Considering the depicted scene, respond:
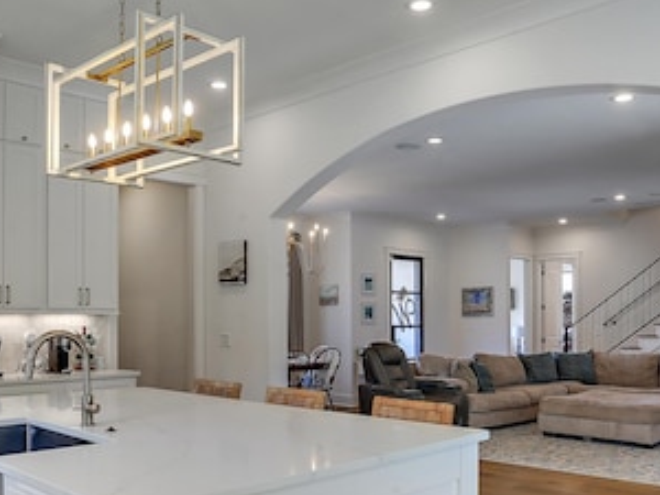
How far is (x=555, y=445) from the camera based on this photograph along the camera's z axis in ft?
23.4

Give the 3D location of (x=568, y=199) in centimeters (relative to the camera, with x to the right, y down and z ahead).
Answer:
(335, -65, 1011)

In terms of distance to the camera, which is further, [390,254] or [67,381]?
[390,254]

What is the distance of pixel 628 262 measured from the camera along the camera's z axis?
12161 mm

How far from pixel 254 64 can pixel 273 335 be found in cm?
211

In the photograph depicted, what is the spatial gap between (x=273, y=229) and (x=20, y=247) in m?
1.93

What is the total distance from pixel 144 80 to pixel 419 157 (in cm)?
501

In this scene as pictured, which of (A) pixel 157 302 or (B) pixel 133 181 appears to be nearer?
(B) pixel 133 181

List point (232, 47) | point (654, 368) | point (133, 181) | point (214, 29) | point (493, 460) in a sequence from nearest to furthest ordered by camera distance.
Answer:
1. point (232, 47)
2. point (133, 181)
3. point (214, 29)
4. point (493, 460)
5. point (654, 368)

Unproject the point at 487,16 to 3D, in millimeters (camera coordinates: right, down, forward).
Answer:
(927, -1349, 4345)

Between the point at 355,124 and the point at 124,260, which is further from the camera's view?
the point at 124,260

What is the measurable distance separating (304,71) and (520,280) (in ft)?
29.6

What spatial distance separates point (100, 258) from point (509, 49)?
10.8 ft

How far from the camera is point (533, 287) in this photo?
522 inches

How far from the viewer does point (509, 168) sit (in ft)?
26.2

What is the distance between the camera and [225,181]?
627 cm

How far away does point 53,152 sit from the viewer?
3064 mm

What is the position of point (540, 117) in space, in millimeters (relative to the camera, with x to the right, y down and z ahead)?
(1735, -1055, 6014)

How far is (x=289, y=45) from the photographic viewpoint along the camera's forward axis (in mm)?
4762

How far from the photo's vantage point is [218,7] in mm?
4200

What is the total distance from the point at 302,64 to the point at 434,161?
2.81 meters

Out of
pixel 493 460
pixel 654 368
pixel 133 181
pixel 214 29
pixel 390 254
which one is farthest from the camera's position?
pixel 390 254

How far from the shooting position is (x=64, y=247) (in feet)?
17.3
